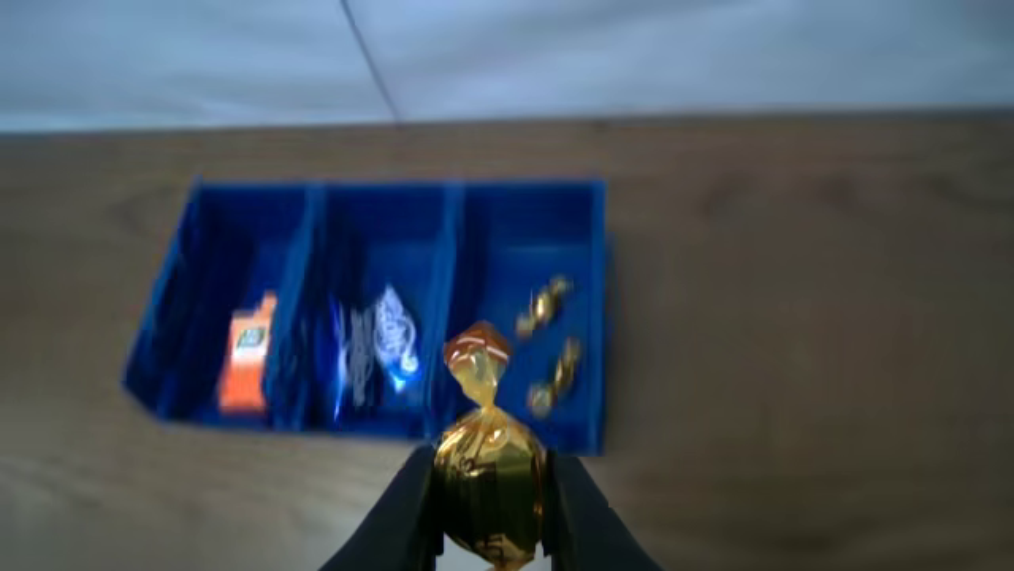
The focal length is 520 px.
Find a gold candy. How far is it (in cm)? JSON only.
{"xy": [488, 465], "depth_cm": 8.5}
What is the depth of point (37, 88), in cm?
48.0
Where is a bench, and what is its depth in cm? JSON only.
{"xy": [792, 319], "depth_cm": 37.0}
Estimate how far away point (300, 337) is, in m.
0.329
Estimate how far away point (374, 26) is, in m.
0.385
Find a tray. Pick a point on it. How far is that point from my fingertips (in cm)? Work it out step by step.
Where the fingertips would meet: at (505, 450), depth: about 9.9 cm
Tray: at (382, 197), depth: about 36.9 cm
Ahead = object depth - fingertip depth = 36.9 - 9.9 = 27.0 cm
Right of the fingertips: about -8.7 cm
Down from the fingertips: about -9.7 cm
Straight-line distance = sqrt(ahead^2 + right^2 + down^2) = sqrt(27.0^2 + (-8.7)^2 + (-9.7)^2) = 30.0 cm
